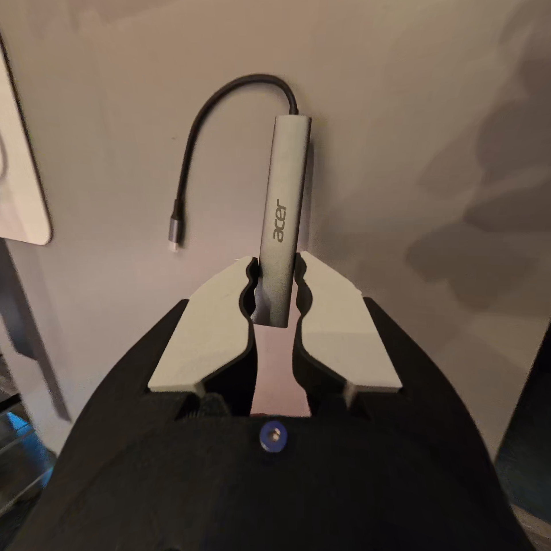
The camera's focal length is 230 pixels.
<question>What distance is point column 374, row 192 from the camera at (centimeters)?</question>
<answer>14 centimeters.</answer>
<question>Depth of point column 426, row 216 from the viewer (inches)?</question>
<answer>5 inches.</answer>
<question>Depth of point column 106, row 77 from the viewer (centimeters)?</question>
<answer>19 centimeters.</answer>
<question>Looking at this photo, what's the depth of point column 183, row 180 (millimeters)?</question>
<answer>185 millimeters.</answer>
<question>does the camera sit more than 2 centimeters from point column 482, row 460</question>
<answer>Yes.</answer>
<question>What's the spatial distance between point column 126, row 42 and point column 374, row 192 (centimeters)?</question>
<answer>21 centimeters.</answer>
